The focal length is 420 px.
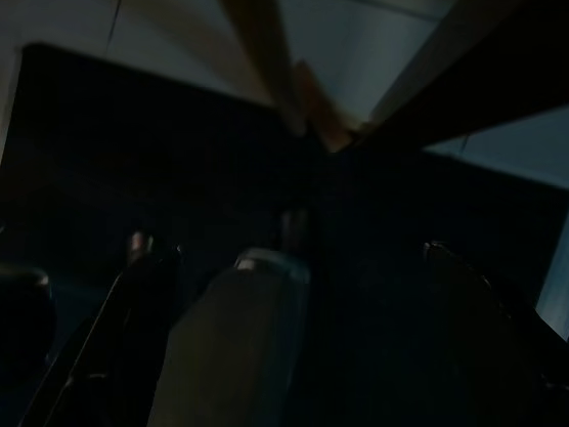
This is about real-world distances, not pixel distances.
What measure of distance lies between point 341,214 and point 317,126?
14.3 cm

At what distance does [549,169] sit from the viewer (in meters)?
0.63

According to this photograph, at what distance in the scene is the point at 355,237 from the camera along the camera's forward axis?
2.122ft

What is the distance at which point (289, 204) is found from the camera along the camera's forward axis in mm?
655

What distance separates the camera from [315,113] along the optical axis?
0.65 m

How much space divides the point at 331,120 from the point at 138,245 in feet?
1.21

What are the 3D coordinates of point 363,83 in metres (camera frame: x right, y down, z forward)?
(0.123, -0.202, 0.639)

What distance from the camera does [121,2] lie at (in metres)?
0.69

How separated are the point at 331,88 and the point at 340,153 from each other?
0.10 metres

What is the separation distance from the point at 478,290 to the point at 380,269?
57.2 centimetres

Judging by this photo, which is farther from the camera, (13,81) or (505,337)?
(13,81)

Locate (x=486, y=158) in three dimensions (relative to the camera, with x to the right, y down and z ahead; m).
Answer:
(0.306, -0.084, 0.634)

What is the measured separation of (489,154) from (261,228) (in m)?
0.37

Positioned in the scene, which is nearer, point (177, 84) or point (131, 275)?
point (131, 275)

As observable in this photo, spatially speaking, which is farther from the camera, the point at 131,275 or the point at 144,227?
the point at 144,227

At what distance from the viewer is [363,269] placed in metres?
0.65

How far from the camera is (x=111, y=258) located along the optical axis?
2.237ft

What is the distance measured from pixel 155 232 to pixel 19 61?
40.0 cm

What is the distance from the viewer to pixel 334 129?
0.65m

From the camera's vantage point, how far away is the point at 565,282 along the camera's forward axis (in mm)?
618

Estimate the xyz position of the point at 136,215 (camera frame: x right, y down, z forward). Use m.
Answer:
(-0.248, 0.003, 0.684)
